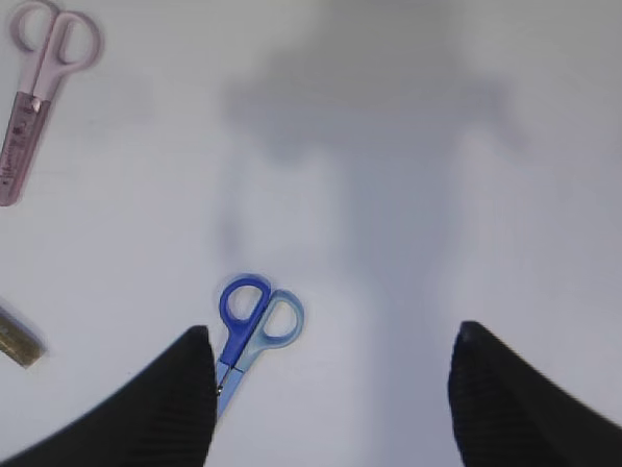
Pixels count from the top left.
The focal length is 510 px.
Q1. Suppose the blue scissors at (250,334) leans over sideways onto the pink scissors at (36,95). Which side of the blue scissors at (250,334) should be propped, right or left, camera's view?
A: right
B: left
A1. B

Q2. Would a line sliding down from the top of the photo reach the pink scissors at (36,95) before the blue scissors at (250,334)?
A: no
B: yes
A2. B

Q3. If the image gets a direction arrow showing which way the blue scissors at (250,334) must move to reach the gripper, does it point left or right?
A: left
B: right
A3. B

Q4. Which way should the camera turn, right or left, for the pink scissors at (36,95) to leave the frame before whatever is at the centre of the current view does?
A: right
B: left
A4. A

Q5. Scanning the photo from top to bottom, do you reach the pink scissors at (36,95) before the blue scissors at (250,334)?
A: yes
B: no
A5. A

